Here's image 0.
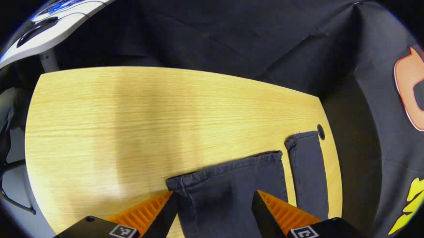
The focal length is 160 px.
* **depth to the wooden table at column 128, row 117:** 13.9 centimetres.
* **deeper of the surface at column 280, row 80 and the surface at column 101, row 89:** The surface at column 280, row 80.
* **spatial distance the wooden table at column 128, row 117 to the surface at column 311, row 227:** 18.0 centimetres.
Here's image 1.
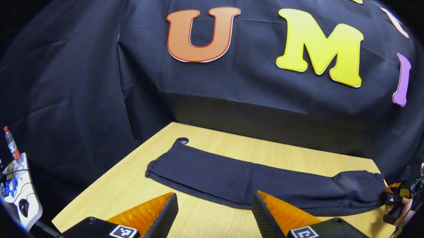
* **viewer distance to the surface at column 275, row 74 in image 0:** 64.5 centimetres.
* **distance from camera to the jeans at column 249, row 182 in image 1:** 39.3 centimetres.
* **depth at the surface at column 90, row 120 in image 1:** 59.5 centimetres.
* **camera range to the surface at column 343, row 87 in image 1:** 42.9 centimetres.
